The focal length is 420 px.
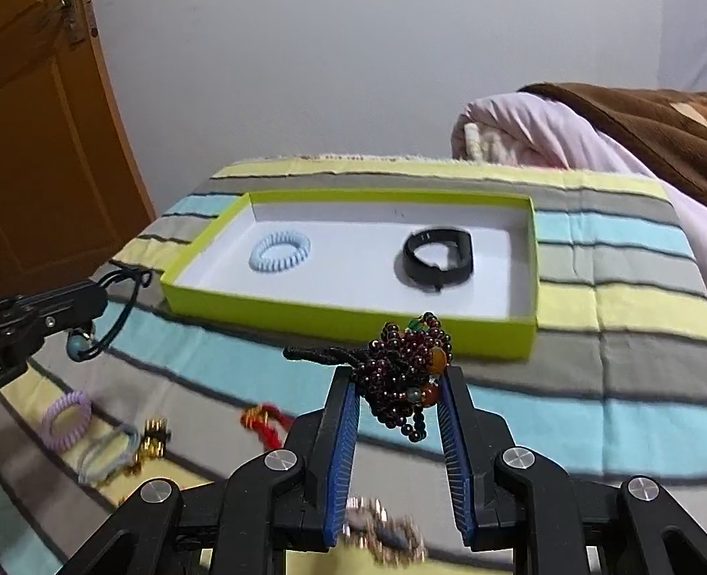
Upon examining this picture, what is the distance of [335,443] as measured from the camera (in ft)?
0.280

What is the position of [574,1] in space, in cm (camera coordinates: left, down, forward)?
(-77.9, -104.9, 108.3)

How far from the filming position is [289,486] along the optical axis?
0.074m

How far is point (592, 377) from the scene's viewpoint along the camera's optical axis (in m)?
0.211

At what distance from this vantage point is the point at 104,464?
0.720 ft

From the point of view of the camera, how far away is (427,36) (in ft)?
3.803

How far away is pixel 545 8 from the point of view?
3.620 ft

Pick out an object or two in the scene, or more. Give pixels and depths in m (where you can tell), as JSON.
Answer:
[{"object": "grey hair tie", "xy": [110, 454]}, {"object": "black band", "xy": [438, 255]}, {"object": "red knotted bracelet", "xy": [266, 420]}, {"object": "green tray", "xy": [351, 321], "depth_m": 0.254}, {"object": "purple spiral tie", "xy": [68, 417]}, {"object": "sparkly bracelet", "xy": [388, 532]}]

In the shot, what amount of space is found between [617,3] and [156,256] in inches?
68.97

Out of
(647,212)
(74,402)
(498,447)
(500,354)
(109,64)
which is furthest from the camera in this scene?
(109,64)

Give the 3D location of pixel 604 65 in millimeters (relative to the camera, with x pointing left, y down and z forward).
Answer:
(-973, -881, 1242)

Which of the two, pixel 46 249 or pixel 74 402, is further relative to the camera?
pixel 46 249

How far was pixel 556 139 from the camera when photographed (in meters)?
0.540

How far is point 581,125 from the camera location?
524 millimetres

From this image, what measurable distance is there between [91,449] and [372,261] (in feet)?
0.862

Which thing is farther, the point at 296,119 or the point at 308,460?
the point at 296,119

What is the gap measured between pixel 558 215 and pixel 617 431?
0.226 metres
